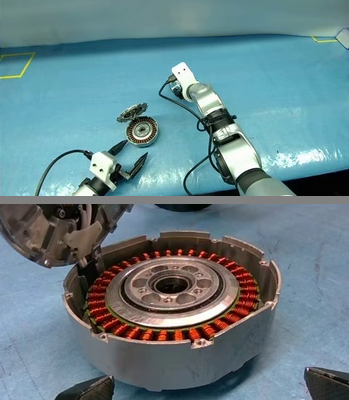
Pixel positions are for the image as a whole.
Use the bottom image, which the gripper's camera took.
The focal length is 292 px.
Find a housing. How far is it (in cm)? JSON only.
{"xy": [170, 322], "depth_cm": 11.3}
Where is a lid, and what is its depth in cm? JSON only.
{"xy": [49, 205], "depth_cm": 10.8}
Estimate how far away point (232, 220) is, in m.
0.253
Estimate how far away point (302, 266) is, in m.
0.193
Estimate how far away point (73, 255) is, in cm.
12.8
